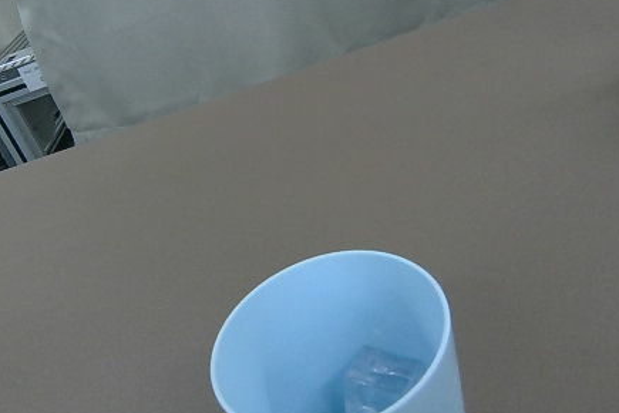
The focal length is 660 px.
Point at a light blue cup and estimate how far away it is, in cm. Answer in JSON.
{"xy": [283, 349], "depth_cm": 24.1}
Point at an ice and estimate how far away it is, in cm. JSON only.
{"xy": [382, 376], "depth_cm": 23.6}
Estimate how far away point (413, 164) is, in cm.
42.3
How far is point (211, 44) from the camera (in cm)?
118.8
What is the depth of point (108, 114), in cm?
124.1
